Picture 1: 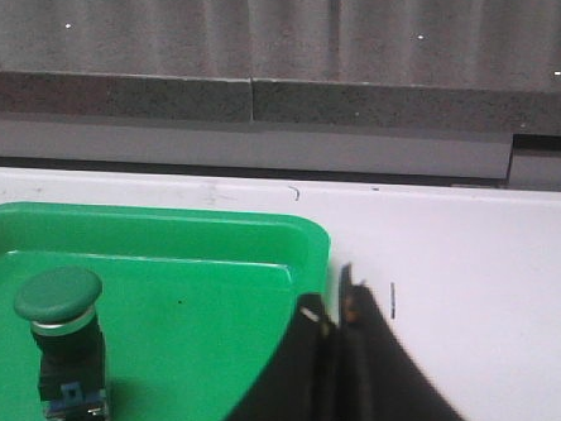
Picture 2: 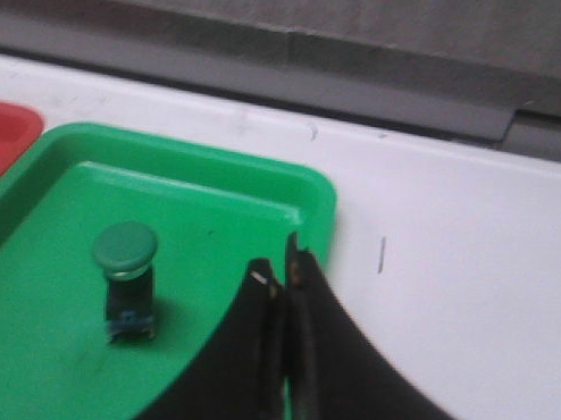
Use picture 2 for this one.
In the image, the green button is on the left.
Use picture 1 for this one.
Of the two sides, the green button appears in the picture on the left.
